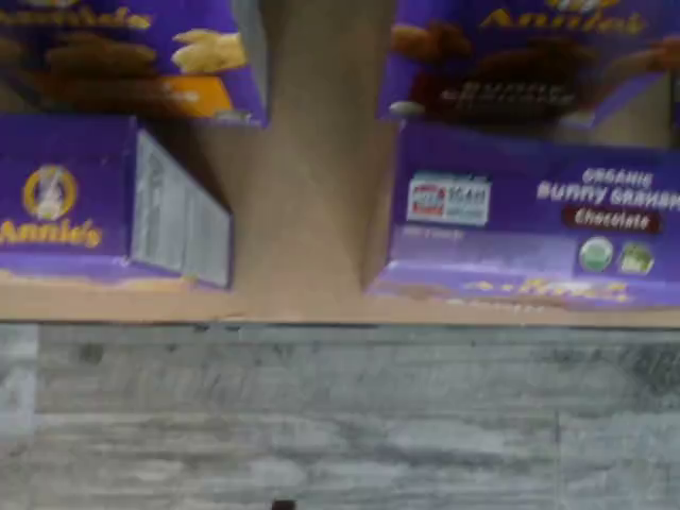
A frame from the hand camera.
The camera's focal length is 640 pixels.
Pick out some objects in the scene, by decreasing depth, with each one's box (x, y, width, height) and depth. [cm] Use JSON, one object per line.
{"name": "purple snack box", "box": [379, 0, 301, 128], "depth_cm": 30.8}
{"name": "purple snack box", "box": [0, 0, 268, 126], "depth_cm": 30.1}
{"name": "purple snack box", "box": [0, 115, 232, 174], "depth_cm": 19.8}
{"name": "purple snack box", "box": [369, 123, 311, 186], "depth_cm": 19.8}

